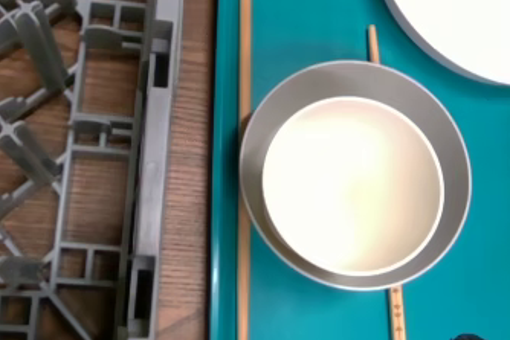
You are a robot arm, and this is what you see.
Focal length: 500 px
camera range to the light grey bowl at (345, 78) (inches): 10.3
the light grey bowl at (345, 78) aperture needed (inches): 4.6
